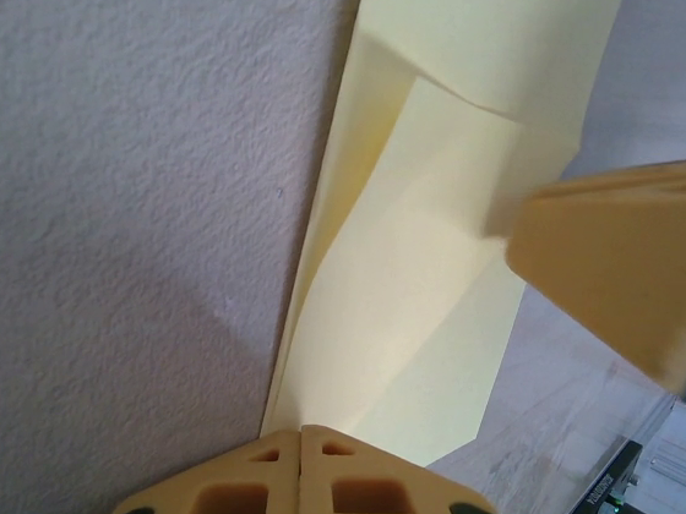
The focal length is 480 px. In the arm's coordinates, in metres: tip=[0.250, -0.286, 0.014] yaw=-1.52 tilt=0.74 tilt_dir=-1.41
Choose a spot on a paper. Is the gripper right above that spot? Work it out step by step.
Paper: at (467, 81)
Where the gripper would land: (295, 447)
Gap right in the picture ≈ 0.041 m
Gap up in the picture ≈ 0.067 m
Picture right, in the arm's axes = (cos(yaw), sin(yaw)) = (cos(-1.52), sin(-1.52)) = (0.051, -0.999)
Picture up, in the arm's axes = (-sin(yaw), cos(yaw)) = (0.999, 0.051)
Move = gap right × picture right + gap up × picture up = 0.041 × (0.051, -0.999) + 0.067 × (0.999, 0.051) = (0.069, -0.038) m
Target = tip + move = (0.250, -0.286) + (0.069, -0.038) = (0.319, -0.324) m
Length of the move = √(0.069² + (-0.038)²) = 0.079 m
Lined up (within 0.02 m)? 0.079 ≥ 0.02, so no
